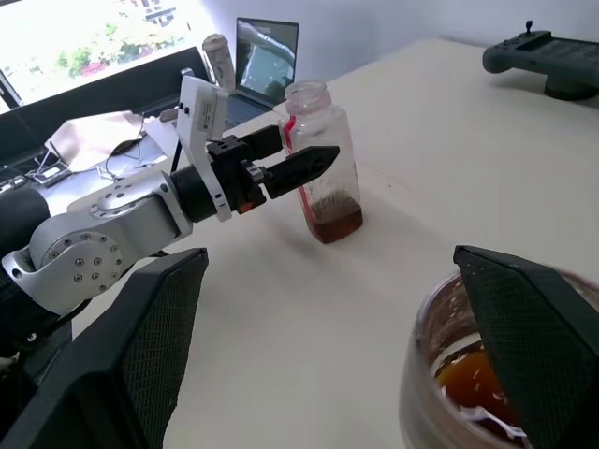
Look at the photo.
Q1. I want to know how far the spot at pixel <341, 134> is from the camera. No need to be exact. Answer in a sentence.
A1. From the lens, the spot at pixel <341, 134> is about 13 inches away.

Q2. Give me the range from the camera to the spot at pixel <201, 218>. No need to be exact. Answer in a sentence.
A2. The spot at pixel <201, 218> is at a depth of 13 inches.

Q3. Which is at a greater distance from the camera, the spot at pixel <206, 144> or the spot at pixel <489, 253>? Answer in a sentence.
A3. Ranking the spot at pixel <206, 144> and the spot at pixel <489, 253> by depth, the farther comes out as the spot at pixel <206, 144>.

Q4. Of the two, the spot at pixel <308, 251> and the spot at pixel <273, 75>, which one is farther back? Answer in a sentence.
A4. Between the spot at pixel <273, 75> and the spot at pixel <308, 251>, the one that lies farther from the camera is the spot at pixel <273, 75>.

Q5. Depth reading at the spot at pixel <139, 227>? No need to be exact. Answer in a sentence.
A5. The distance between the lens and the spot at pixel <139, 227> is 11 inches.

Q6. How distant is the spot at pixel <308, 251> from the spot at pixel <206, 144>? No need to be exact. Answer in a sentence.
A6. The spot at pixel <206, 144> and the spot at pixel <308, 251> sit about 6 inches from each other.

